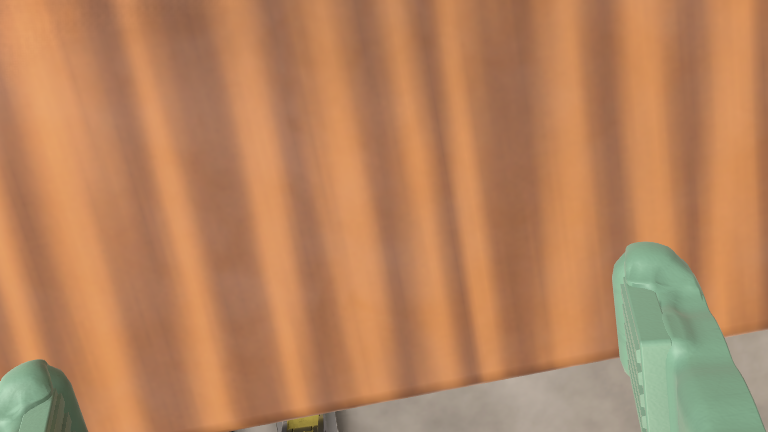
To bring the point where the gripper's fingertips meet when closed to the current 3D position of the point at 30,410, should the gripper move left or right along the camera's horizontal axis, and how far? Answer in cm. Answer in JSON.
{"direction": "left", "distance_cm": 6.5}

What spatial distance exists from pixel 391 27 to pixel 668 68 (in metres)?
0.137

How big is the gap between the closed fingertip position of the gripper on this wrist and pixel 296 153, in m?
0.202

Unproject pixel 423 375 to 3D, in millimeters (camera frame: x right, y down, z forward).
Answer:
(22, 87, 398)

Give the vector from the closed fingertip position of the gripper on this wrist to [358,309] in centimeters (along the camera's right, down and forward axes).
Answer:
(-0.5, 1.5, 21.3)

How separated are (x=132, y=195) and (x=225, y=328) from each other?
0.275 ft

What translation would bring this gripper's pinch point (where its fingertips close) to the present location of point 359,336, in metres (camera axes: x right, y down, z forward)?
(-0.005, 0.030, 0.217)

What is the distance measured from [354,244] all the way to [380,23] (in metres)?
0.111

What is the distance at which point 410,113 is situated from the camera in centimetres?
35.8

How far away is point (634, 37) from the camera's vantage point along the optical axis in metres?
0.353

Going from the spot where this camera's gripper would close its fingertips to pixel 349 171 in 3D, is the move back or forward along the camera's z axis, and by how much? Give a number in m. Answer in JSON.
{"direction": "forward", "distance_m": 0.192}

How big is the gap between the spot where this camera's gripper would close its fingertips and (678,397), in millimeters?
77

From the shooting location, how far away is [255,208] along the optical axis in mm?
368

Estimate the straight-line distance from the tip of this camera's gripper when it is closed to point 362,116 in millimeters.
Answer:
202

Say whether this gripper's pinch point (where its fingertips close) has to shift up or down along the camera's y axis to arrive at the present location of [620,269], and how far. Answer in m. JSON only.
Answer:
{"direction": "up", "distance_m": 0.022}

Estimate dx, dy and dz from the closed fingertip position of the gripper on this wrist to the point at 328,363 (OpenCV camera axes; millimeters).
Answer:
(-22, 45, 221)

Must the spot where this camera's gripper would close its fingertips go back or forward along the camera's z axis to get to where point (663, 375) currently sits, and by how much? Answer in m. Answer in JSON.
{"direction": "back", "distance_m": 0.039}

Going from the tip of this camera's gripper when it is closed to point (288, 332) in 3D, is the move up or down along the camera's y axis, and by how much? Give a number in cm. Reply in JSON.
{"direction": "down", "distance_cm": 2.8}

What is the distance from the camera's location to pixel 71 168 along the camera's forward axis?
0.358 meters

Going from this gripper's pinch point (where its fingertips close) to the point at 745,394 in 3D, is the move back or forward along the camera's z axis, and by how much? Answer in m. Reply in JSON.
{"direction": "back", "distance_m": 0.058}
